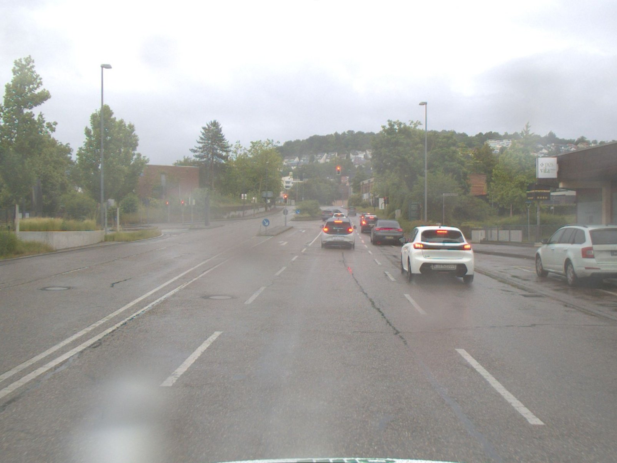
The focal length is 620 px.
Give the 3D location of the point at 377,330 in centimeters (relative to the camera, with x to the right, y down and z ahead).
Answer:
(99, 135, 892)

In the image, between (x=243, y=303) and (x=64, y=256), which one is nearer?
(x=243, y=303)

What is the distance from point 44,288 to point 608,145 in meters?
19.3

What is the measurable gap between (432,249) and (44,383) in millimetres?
11383

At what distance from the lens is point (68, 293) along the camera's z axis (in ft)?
41.3

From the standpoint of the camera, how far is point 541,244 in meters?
18.0

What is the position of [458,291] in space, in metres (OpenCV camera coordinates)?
(3.41, 1.30, 14.17)

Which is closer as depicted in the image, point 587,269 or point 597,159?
point 587,269

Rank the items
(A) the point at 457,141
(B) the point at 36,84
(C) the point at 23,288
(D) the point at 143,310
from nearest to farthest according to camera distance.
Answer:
(D) the point at 143,310
(C) the point at 23,288
(B) the point at 36,84
(A) the point at 457,141

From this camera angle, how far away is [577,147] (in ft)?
80.0

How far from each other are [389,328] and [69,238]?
22.9m

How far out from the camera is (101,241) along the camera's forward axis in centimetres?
3345

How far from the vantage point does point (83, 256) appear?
23111 mm

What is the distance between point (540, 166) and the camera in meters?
25.6

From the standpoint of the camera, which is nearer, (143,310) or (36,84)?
(143,310)

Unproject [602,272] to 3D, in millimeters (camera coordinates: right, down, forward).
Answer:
(6911, 919, 14562)

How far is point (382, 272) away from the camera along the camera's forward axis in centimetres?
1791

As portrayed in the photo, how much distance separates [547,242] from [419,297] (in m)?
6.60

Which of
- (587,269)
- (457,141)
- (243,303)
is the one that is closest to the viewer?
(243,303)

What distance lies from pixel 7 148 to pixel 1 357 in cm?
1979

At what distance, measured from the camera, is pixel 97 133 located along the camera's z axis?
1481 inches

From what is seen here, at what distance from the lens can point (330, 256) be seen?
24523 mm

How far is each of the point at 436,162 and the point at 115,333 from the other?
51.8 meters
